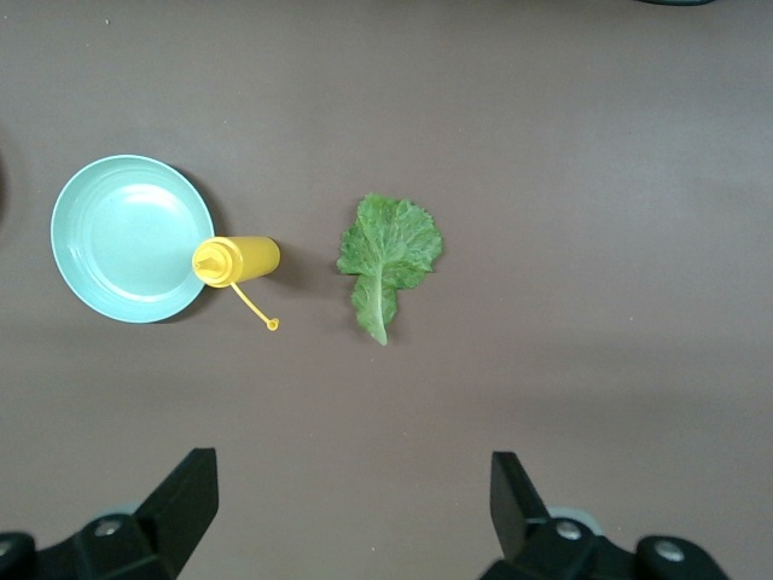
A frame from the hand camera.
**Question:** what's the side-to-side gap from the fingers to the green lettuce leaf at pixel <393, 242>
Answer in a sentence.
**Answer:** The lateral move that lines the hand up with the green lettuce leaf at pixel <393, 242> is 1.9 centimetres right.

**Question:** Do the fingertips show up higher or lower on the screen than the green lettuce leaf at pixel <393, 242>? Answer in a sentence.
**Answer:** In the camera image, the fingertips appear lower than the green lettuce leaf at pixel <393, 242>.

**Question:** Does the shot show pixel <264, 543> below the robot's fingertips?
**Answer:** Yes.

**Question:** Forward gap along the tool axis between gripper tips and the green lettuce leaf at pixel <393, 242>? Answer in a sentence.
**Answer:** The remaining forward travel before the fingers are even with the green lettuce leaf at pixel <393, 242> is 39.6 centimetres.

